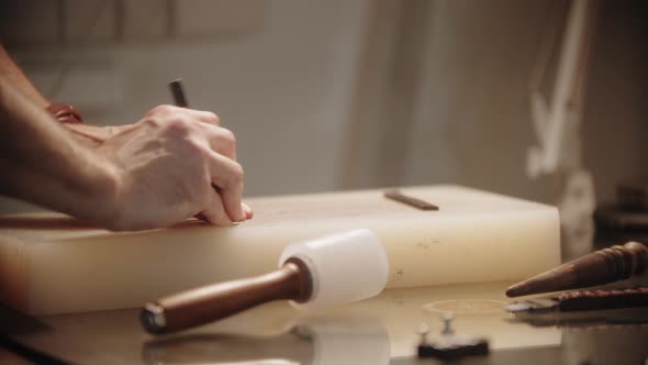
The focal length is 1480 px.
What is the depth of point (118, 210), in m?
1.406
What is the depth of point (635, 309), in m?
1.411
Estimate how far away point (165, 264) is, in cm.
146.5
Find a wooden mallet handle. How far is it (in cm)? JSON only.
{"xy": [226, 298], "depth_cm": 127.0}
